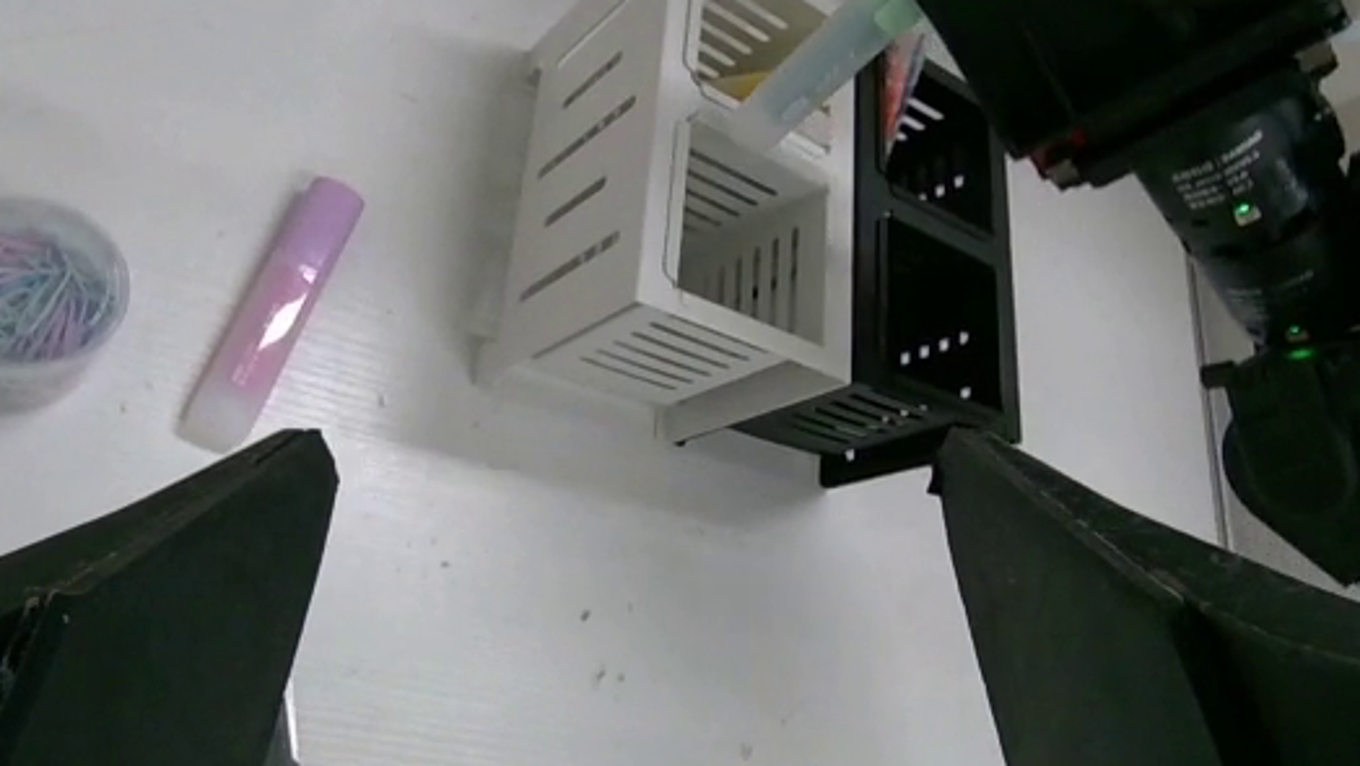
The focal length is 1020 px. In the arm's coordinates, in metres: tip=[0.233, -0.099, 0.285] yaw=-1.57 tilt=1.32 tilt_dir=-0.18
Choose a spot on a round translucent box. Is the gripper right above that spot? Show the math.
Round translucent box: pixel (19, 284)
Where the gripper would land: (212, 620)
Offset right in the image ≈ -0.083 m
Offset up in the image ≈ 0.095 m
Image right, in the arm's axes = (cos(yaw), sin(yaw)) = (cos(-1.57), sin(-1.57)) = (0.001, -1.000)
Image up, in the arm's axes = (-sin(yaw), cos(yaw)) = (1.000, 0.001)
Move = offset right * image right + offset up * image up = -0.083 * (0.001, -1.000) + 0.095 * (1.000, 0.001) = (0.095, 0.083) m
Goal = tip + move = (0.233, -0.099) + (0.095, 0.083) = (0.328, -0.016) m
Distance to move = sqrt(0.095^2 + 0.083^2) = 0.126 m
Lined up (within 0.02 m)? 0.126 >= 0.02, so no
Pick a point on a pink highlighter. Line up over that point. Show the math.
Pink highlighter: pixel (237, 383)
Where the gripper would land: (212, 620)
Offset right in the image ≈ -0.007 m (as if seen from straight overhead; perspective puts the point's pixel right of the landing spot)
Offset up in the image ≈ 0.085 m
Image right, in the arm's axes = (cos(yaw), sin(yaw)) = (cos(-1.57), sin(-1.57)) = (0.001, -1.000)
Image up, in the arm's axes = (-sin(yaw), cos(yaw)) = (1.000, 0.001)
Move = offset right * image right + offset up * image up = -0.007 * (0.001, -1.000) + 0.085 * (1.000, 0.001) = (0.085, 0.007) m
Goal = tip + move = (0.233, -0.099) + (0.085, 0.007) = (0.318, -0.092) m
Distance to move = sqrt(0.085^2 + 0.007^2) = 0.085 m
Lined up before the move (within 0.02 m)? 0.085 >= 0.02, so no
